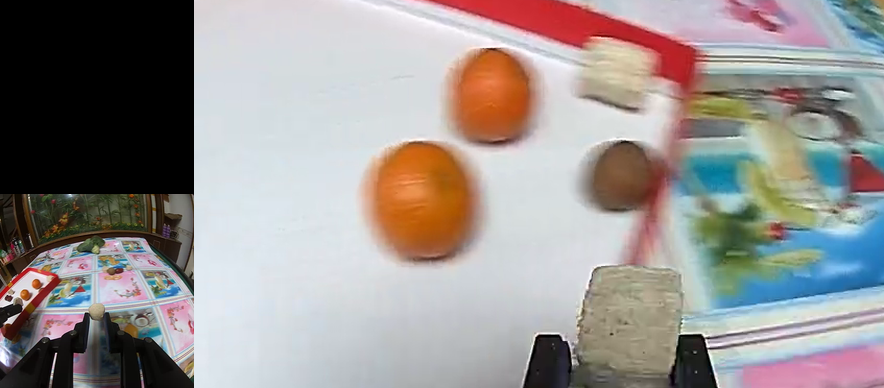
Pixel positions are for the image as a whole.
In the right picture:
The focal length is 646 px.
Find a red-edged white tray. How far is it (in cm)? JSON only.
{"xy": [261, 336], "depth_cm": 15.6}
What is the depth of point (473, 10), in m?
0.264
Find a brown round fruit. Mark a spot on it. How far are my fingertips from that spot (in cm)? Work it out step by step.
Where the fingertips would meet: at (617, 356), depth: about 13.1 cm
Brown round fruit: at (620, 174), depth: about 20.6 cm
Ahead = object depth - fingertip depth = 20.6 - 13.1 = 7.5 cm
Right of the fingertips: about 0.1 cm
Down from the fingertips: about -3.9 cm
Total distance = sqrt(ahead^2 + right^2 + down^2) = sqrt(7.5^2 + 0.1^2 + (-3.9)^2) = 8.5 cm
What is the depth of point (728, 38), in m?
0.310
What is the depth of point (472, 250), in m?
0.192
